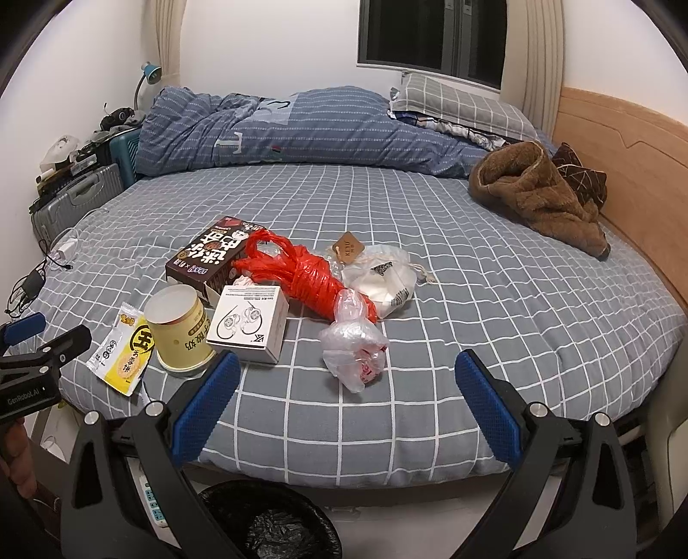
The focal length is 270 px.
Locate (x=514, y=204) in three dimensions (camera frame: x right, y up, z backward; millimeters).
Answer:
(434, 200, -584)

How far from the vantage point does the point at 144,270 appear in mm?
367

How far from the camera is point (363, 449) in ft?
0.674

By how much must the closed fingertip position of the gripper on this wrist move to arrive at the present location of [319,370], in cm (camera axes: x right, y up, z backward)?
(-3.2, -5.3, -12.5)

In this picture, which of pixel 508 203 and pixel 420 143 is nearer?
pixel 508 203

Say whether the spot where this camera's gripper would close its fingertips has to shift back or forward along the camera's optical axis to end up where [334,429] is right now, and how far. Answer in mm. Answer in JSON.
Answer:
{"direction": "forward", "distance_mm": 83}

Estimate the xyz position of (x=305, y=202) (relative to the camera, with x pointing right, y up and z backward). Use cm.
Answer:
(-11.2, 19.3, -62.8)

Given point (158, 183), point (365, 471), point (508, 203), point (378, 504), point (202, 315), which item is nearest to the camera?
point (365, 471)

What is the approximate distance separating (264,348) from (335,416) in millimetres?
91

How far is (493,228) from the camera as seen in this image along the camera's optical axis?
55.1 centimetres

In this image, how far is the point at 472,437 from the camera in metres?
0.213

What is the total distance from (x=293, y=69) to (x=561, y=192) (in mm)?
1264

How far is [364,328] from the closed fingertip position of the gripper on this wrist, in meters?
0.102

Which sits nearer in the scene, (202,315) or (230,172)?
(202,315)

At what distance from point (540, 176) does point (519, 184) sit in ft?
0.269

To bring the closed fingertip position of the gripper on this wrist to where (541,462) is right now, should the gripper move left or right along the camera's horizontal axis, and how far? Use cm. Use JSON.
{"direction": "right", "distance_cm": 4.7}

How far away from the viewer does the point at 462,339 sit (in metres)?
0.305

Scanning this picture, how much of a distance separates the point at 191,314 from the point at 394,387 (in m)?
0.212

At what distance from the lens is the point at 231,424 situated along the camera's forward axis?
0.208 metres

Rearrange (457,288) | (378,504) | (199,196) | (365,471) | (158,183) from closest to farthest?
(365,471), (457,288), (378,504), (199,196), (158,183)

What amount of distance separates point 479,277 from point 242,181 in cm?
75.4

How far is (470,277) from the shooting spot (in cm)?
40.2

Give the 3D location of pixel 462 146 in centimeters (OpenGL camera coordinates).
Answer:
(43.7, 52.3, -87.8)

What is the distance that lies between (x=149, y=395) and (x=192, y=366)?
0.071m

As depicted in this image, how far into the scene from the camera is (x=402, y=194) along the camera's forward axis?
719 millimetres

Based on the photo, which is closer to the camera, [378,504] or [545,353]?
[545,353]

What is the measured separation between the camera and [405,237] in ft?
1.599
